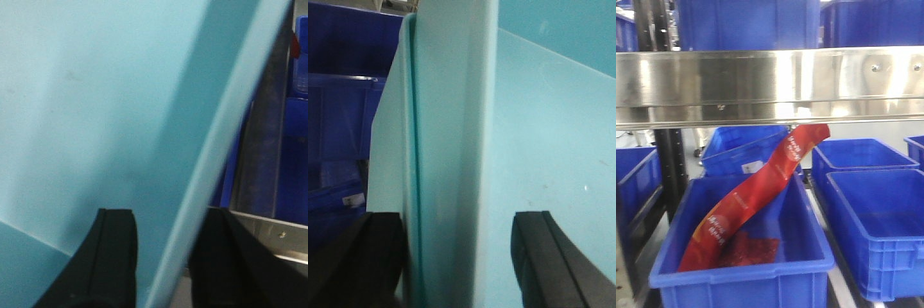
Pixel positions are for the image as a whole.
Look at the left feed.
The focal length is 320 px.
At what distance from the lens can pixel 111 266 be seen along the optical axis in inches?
3.19

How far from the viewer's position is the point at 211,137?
0.320 ft

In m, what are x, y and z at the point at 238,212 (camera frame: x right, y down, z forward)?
(0.077, 0.053, 0.290)

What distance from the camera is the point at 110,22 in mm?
160

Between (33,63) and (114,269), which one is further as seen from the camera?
(33,63)

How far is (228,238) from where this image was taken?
3.71 inches

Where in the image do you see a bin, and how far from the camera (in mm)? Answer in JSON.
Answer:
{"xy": [83, 96], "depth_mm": 169}

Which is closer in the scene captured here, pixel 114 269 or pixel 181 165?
pixel 114 269

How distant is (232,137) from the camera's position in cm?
9.6

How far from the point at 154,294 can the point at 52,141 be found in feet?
0.354

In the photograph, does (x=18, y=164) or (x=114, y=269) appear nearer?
(x=114, y=269)

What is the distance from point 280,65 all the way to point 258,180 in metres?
0.187

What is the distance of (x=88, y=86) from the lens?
0.549 ft

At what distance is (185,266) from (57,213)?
0.344 ft

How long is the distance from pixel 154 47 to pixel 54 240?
11.9cm

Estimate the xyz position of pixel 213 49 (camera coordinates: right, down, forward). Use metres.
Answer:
(0.028, -0.049, 0.147)

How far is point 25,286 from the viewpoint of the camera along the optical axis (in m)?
0.163

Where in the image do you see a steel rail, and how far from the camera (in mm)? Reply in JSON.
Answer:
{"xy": [301, 234], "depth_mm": 293}

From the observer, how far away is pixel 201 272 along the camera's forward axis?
8.6 centimetres
